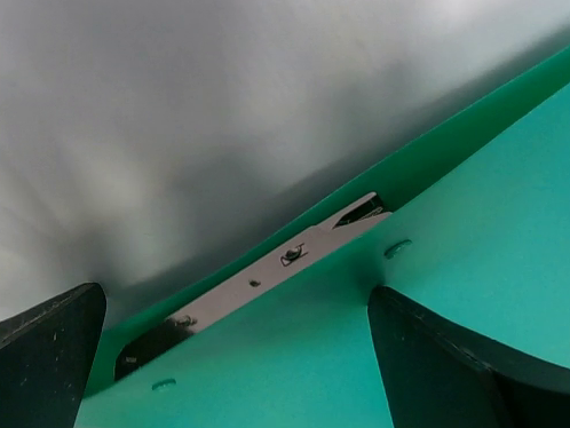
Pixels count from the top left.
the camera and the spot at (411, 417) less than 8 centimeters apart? no
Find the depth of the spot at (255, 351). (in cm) I'd estimate 14.8 centimeters.
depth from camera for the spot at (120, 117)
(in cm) I'd say 10.5 centimeters.
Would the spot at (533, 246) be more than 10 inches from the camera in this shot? no
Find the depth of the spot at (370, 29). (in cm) Roughly 10.3 centimeters from the viewpoint.
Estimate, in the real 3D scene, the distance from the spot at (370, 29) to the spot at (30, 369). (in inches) Just about 4.2 inches.
